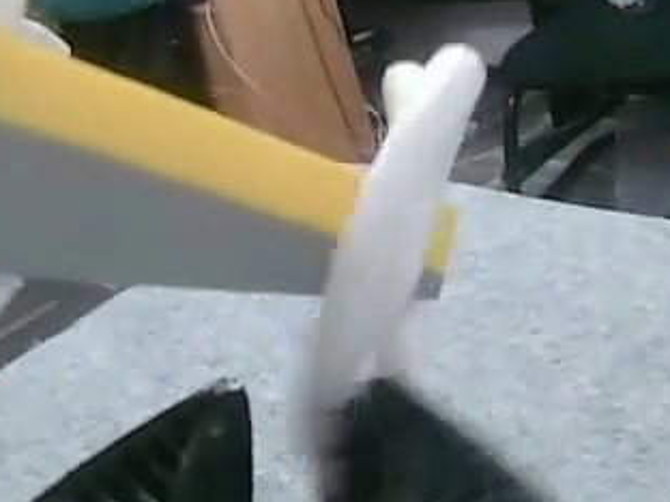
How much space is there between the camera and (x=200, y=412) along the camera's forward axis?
4.66 inches

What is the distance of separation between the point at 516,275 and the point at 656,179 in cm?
135.3

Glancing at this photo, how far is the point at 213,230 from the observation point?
0.108 meters

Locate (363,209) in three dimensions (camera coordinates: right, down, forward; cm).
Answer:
(0.3, -0.5, 11.8)

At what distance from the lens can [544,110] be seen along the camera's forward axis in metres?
2.110

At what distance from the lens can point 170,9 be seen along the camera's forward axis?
6.640 ft

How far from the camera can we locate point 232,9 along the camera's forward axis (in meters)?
1.977

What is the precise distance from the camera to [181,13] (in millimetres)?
2032

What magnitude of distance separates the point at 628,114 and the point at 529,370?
1700 millimetres

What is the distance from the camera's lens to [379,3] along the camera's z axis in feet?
7.905

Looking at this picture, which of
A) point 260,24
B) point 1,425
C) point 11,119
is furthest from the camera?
point 260,24

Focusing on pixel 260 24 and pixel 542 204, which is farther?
pixel 260 24

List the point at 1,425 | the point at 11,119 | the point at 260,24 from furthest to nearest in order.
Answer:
the point at 260,24
the point at 1,425
the point at 11,119

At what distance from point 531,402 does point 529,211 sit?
8.00 inches

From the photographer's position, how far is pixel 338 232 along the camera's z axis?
0.117m

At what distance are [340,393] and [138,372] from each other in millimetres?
512

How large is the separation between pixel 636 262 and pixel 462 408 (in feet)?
0.517

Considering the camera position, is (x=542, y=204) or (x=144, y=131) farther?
(x=542, y=204)

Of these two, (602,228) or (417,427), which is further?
(602,228)

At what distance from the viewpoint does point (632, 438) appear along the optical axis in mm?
467

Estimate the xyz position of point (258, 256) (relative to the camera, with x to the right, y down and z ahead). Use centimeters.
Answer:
(-0.9, 0.1, 11.2)

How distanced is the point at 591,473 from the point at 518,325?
0.416 ft

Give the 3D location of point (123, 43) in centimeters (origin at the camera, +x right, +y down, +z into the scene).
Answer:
(-44.7, -43.8, 203.7)
